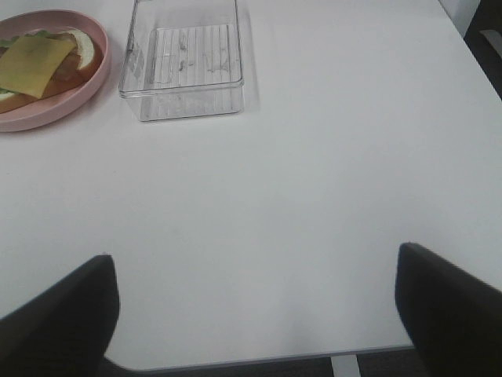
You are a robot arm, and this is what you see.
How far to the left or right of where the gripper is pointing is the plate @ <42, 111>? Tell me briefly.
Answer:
220 millimeters to the left, approximately.
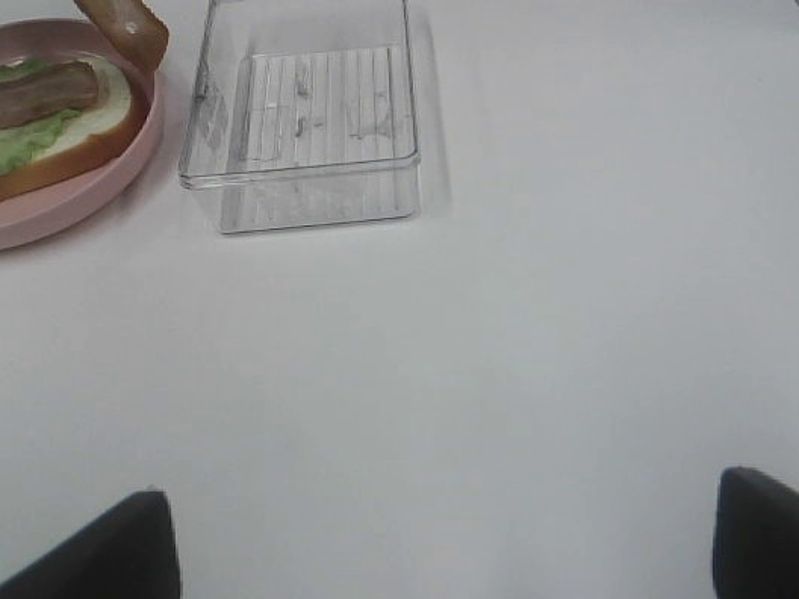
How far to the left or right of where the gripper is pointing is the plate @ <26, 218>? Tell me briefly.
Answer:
223 millimeters to the left, approximately.
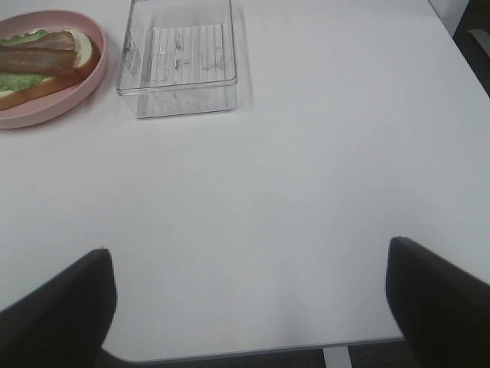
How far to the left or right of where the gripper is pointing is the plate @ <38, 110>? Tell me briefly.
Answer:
222 millimeters to the left, approximately.
